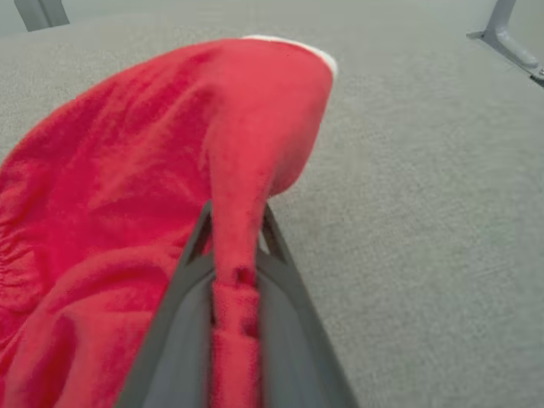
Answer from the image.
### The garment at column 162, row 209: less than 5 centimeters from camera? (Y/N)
N

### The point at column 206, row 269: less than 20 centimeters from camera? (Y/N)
Y

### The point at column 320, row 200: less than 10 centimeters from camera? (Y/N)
N

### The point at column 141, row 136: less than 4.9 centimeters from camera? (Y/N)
N

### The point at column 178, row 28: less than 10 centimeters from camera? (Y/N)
N

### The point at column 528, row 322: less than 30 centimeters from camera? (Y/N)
Y

